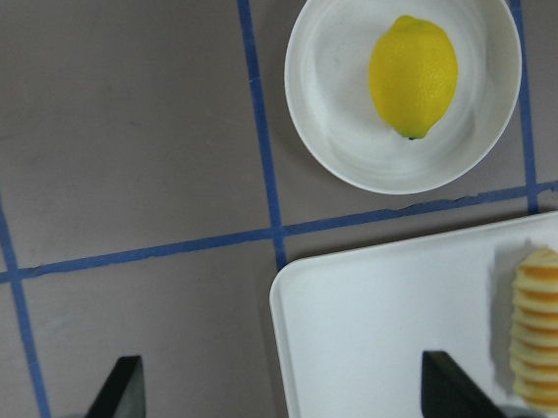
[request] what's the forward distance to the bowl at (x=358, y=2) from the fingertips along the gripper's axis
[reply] 24.1 cm.
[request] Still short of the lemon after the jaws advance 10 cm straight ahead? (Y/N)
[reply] Y.
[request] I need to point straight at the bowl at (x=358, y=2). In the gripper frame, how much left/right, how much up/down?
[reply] 8.2 cm to the right and 20.3 cm up.
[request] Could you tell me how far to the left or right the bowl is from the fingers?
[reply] 8.2 cm to the right.
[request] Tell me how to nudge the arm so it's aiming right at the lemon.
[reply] 11.2 cm to the right and 12.9 cm up.
